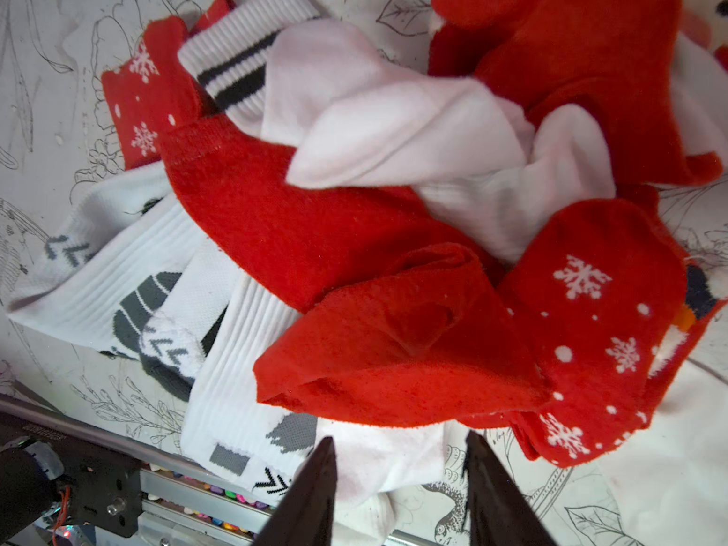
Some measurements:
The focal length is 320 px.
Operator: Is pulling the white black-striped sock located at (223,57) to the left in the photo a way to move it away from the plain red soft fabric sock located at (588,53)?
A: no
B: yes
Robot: B
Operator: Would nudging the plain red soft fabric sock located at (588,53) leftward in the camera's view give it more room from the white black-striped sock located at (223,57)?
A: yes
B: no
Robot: B
